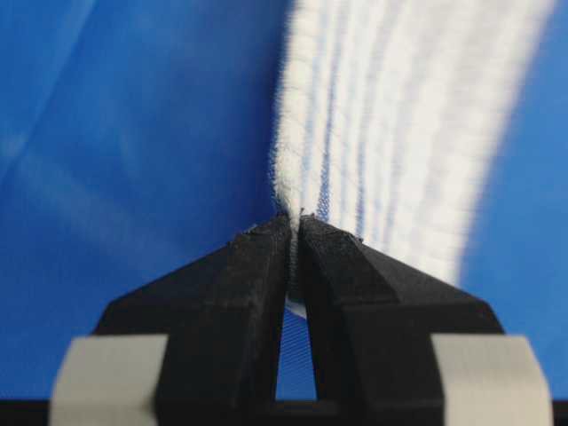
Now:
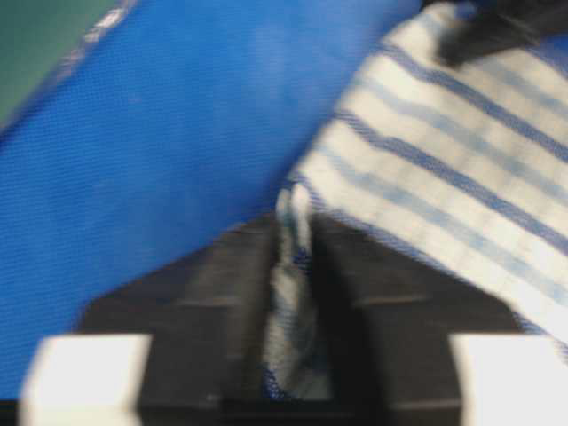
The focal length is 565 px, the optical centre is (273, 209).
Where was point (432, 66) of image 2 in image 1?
out of view
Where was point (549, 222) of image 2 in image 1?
out of view
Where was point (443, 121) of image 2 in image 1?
out of view
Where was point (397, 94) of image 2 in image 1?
out of view
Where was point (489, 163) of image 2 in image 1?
out of view
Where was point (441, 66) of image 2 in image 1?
out of view
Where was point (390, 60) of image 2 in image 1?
out of view
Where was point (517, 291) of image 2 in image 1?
out of view
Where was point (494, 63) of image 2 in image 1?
out of view
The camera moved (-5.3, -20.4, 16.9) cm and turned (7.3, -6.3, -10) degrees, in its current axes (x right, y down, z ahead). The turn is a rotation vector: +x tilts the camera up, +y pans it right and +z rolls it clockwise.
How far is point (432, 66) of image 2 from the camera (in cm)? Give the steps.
Same point in image 1: out of view, so can't triangulate
Estimated depth: about 18.4 cm
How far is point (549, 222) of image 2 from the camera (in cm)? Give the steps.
Same point in image 1: out of view, so can't triangulate
Estimated depth: about 17.7 cm
